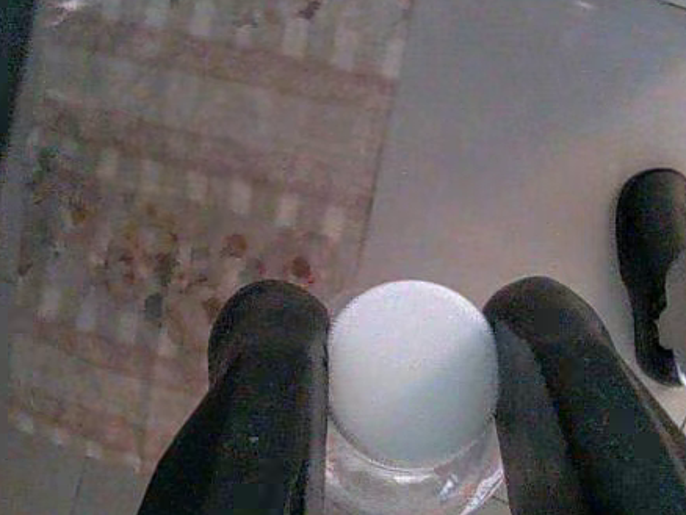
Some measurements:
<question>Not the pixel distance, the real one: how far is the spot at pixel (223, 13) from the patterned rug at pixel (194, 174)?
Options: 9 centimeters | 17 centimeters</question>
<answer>17 centimeters</answer>
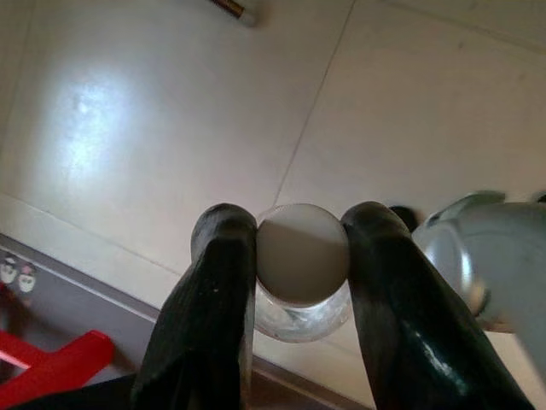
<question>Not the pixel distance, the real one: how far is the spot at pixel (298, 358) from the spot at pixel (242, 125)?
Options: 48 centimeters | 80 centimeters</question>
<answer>48 centimeters</answer>
